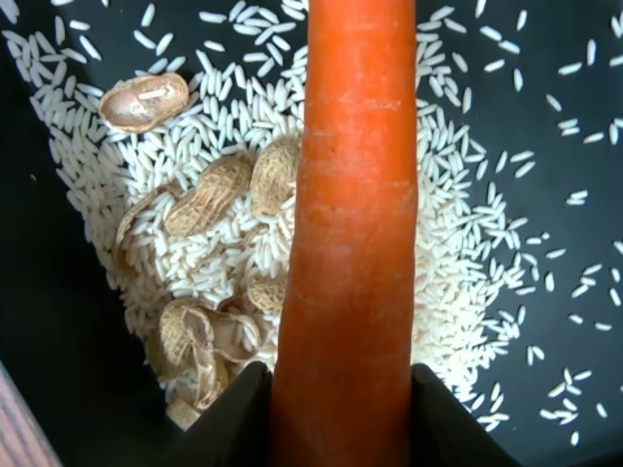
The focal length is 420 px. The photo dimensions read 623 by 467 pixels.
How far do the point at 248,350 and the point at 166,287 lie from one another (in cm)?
3.0

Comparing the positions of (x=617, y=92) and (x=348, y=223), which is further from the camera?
(x=617, y=92)

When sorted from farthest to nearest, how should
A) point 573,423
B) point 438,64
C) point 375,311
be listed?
point 573,423 > point 438,64 > point 375,311

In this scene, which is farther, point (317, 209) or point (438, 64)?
point (438, 64)

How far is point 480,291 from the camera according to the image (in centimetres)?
13.1

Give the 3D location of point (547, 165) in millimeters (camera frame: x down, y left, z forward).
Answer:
(-21, -71, 123)

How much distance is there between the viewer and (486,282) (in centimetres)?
13.0

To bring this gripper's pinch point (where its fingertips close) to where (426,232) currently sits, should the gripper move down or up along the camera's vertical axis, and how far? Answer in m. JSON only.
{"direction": "up", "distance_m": 0.034}

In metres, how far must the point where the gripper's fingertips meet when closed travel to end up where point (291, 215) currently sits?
0.048

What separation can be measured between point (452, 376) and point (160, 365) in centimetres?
9.3

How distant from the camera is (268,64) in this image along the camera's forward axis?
0.116 meters

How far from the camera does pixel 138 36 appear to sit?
116 millimetres

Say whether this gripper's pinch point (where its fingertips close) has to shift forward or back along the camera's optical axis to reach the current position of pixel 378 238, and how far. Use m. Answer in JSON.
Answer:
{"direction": "back", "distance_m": 0.020}

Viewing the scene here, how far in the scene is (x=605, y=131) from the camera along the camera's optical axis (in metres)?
0.121

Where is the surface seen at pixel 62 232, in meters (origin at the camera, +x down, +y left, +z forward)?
(0.000, 0.067, 0.117)

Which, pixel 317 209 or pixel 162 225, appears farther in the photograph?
pixel 162 225

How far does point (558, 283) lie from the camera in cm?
13.2

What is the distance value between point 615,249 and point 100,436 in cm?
15.9

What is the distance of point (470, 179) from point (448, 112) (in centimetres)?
2.1

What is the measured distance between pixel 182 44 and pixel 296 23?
0.031 m

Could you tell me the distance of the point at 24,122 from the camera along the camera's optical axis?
116 mm

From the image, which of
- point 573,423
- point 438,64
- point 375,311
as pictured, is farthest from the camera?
point 573,423

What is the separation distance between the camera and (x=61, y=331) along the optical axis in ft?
0.352

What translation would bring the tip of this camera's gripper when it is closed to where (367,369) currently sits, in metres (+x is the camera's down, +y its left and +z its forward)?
(-0.010, -0.005, -0.022)

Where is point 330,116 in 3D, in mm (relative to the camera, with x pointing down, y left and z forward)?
(-22, -4, 79)

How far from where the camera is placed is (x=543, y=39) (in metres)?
0.115

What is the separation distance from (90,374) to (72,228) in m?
0.040
